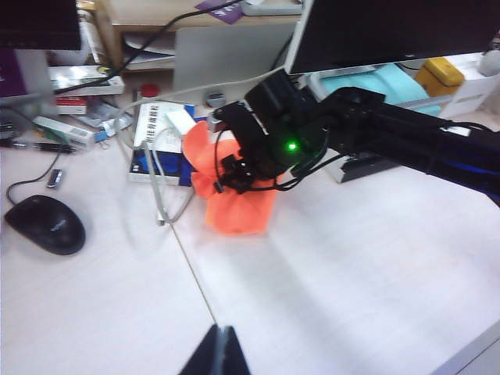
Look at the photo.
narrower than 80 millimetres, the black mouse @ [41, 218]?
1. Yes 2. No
1
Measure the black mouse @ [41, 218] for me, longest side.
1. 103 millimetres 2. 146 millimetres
1
